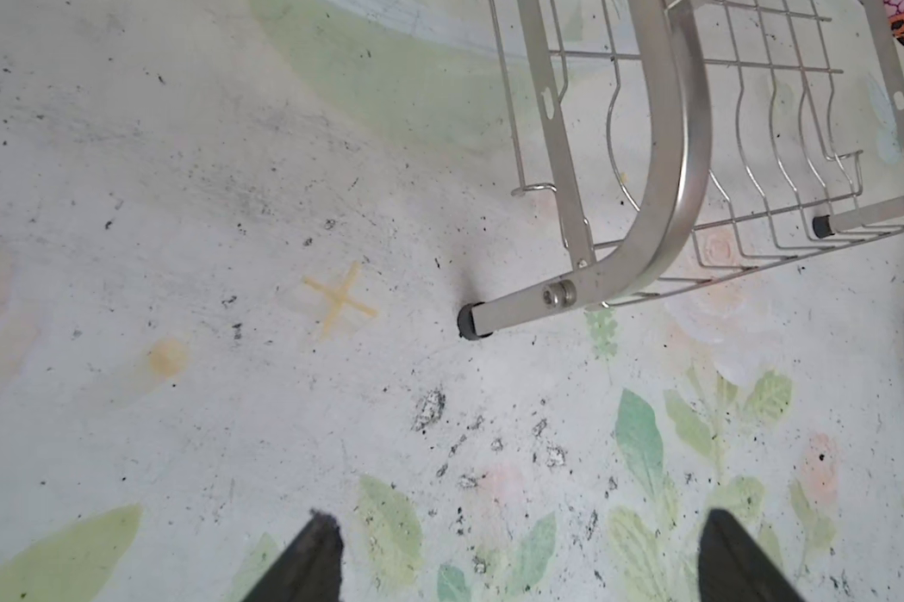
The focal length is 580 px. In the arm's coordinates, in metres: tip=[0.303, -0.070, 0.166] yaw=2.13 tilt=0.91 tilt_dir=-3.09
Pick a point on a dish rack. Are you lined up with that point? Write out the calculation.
Dish rack: pixel (651, 24)
Going straight down, the gripper lands at: (300, 476)
Gap right in the picture ≈ 0.043 m
Gap up in the picture ≈ 0.110 m
Picture right, in the arm's axes = (cos(yaw), sin(yaw)) = (cos(2.13), sin(2.13)) = (-0.531, 0.848)
Picture up, in the arm's axes = (-sin(yaw), cos(yaw)) = (-0.848, -0.531)
Move = gap right * picture right + gap up * picture up = 0.043 * (-0.531, 0.848) + 0.110 * (-0.848, -0.531) = (-0.116, -0.022) m
New position = tip + move = (0.303, -0.070) + (-0.116, -0.022) = (0.187, -0.092) m
Distance to move = sqrt((-0.116)^2 + (-0.022)^2) = 0.118 m
Lined up (within 0.02 m)? 0.118 >= 0.02, so no
